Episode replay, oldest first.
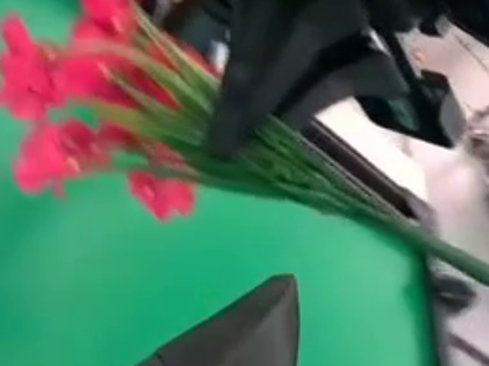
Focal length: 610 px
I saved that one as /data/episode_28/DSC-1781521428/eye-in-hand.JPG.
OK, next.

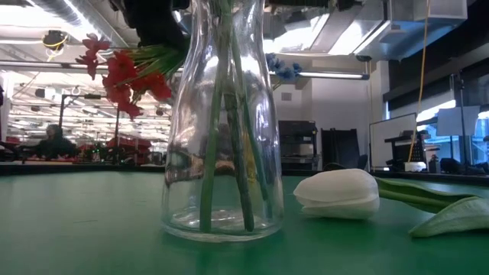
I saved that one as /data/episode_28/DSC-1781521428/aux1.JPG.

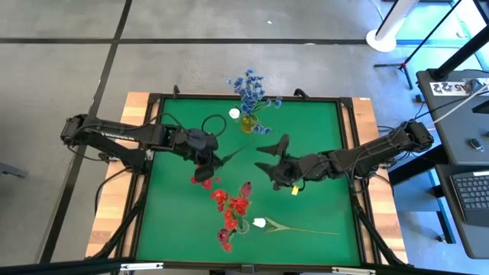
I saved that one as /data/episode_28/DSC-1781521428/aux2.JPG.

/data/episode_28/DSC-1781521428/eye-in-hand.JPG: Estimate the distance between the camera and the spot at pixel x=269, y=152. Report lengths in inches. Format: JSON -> {"value_in": 9}
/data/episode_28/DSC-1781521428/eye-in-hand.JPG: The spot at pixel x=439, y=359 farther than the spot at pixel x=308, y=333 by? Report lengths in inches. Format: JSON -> {"value_in": 4}
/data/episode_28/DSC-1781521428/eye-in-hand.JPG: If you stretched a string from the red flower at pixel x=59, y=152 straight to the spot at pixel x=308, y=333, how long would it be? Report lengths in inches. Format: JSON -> {"value_in": 12}
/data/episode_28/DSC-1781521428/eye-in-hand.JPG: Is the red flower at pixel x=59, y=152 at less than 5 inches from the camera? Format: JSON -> {"value": false}
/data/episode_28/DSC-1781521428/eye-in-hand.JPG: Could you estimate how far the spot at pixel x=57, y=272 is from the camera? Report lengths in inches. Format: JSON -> {"value_in": 16}
